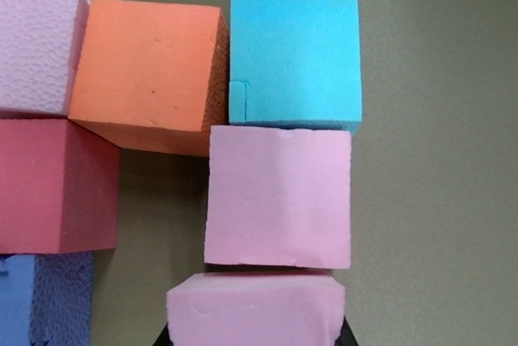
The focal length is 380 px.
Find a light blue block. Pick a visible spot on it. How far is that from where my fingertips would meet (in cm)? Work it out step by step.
Where the fingertips would meet: pixel (259, 326), depth ≈ 16.4 cm
Light blue block: pixel (294, 42), depth ≈ 17.1 cm
Forward = object depth − fingertip depth = 17.1 − 16.4 = 0.7 cm
Right of the fingertips ≈ 1.5 cm
Down from the fingertips ≈ -12.5 cm
Total distance = √(forward² + right² + down²) = √(0.7² + 1.5² + (-12.5)²) = 12.6 cm
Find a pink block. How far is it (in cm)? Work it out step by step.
Location: (279, 188)
Opposite edges: (209, 194), (349, 200)
Apparent size = √((349 − 209)² + (200 − 194)²) = 140 px
True size ≈ 5.9 cm
Depth = focal length × true size / apparent size = 380 × 5.9 / 140 = 16.0 cm
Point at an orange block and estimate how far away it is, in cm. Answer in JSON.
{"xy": [150, 90], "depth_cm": 16.9}
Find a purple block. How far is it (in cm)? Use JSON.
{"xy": [25, 24], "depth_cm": 16.6}
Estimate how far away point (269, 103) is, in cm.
16.8
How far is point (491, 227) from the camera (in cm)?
21.9
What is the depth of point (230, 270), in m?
0.205
